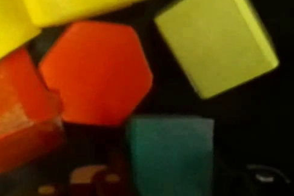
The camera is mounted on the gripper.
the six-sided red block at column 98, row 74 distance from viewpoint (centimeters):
13.9
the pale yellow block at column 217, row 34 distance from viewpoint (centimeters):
14.3
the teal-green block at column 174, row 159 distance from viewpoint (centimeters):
14.5
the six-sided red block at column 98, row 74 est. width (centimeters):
3.1
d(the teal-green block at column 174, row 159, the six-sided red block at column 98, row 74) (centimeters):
3.7
